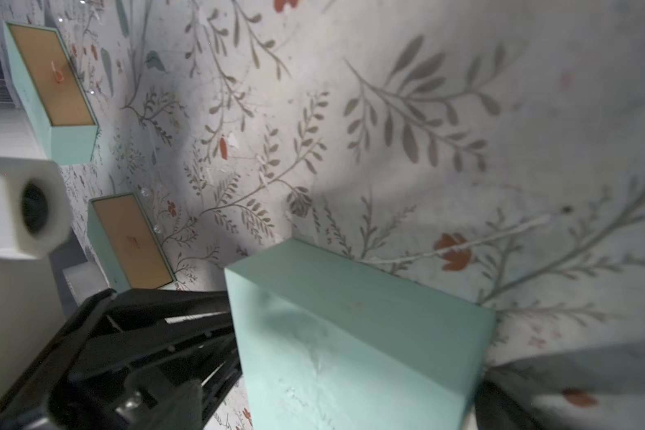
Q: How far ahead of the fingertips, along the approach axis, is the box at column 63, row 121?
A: That'd be 21.3 centimetres.
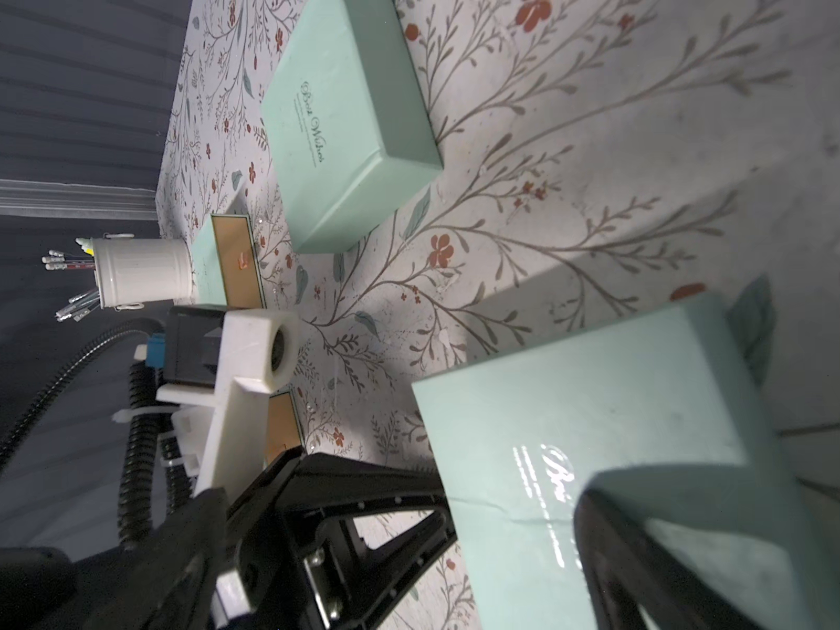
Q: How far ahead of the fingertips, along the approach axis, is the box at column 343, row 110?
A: That'd be 11.2 centimetres.
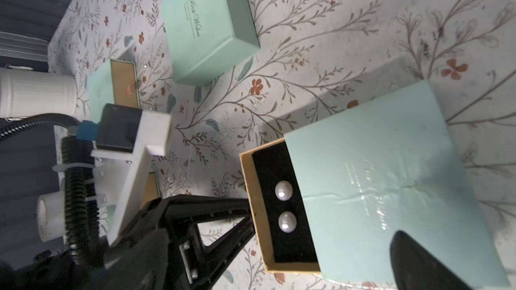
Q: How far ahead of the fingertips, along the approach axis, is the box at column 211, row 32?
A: That'd be 15.2 centimetres.
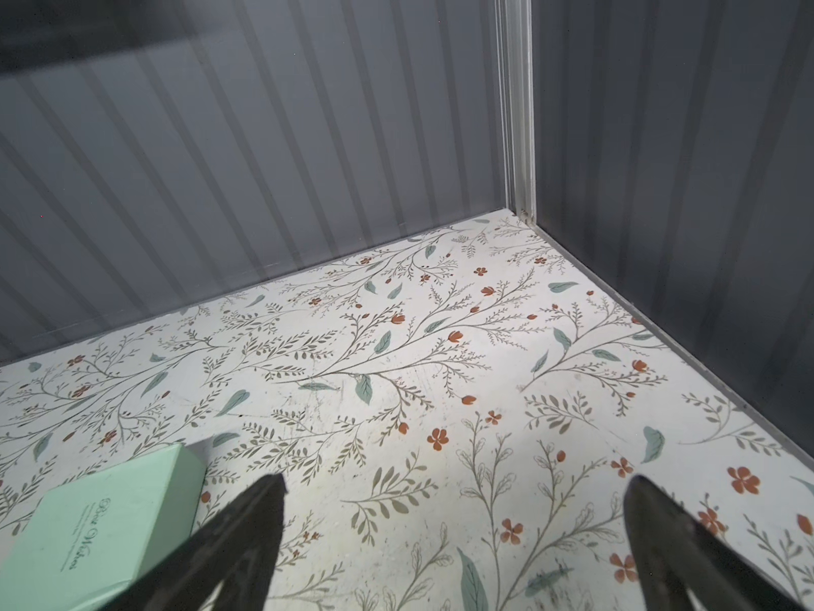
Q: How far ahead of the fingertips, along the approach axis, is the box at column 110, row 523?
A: That'd be 6.9 centimetres.
